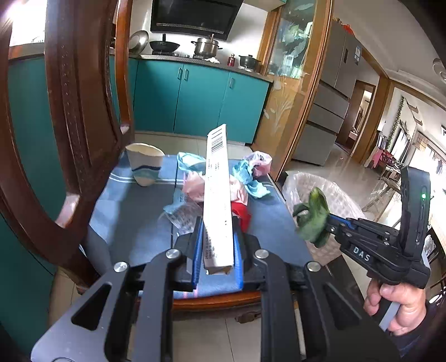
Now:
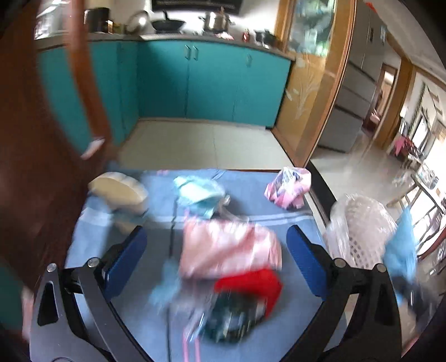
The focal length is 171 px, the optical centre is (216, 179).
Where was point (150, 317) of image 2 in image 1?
[159, 233]
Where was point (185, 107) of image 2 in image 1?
[174, 123]
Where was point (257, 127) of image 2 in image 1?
[237, 144]
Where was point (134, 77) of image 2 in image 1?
[131, 92]
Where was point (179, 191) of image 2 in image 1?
[181, 159]
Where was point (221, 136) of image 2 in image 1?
[204, 150]
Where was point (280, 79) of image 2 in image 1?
[259, 100]
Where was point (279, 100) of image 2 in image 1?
[258, 119]
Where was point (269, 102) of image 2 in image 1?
[249, 120]
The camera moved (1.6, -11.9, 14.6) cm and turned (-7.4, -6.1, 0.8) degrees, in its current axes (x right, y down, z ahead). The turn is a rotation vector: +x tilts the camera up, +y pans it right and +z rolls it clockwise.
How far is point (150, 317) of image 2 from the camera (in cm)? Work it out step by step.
Match in image 1: (159, 233)
Lens distortion: too large to triangulate
Depth ≈ 15.4 cm
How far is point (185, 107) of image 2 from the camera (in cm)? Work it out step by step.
Match in image 1: (174, 123)
Lens distortion: too large to triangulate
Depth ≈ 142.2 cm
